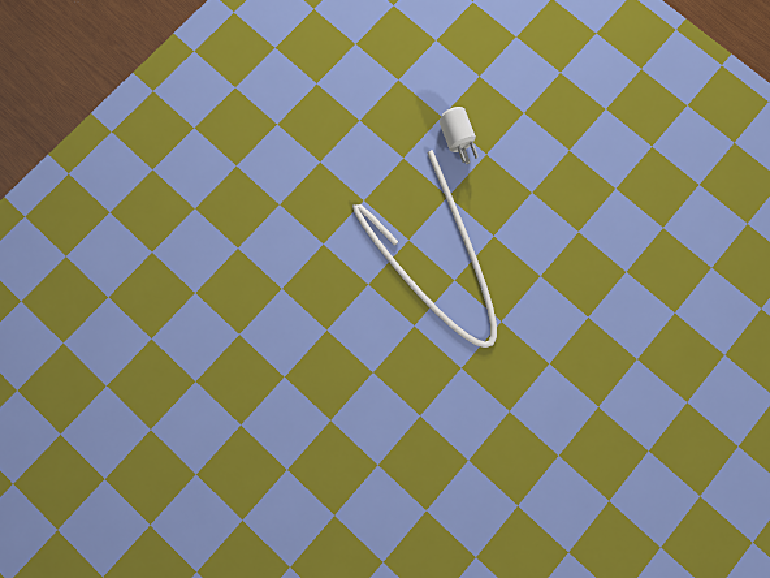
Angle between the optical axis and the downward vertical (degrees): 7
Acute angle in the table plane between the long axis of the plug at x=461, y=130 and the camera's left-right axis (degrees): 71
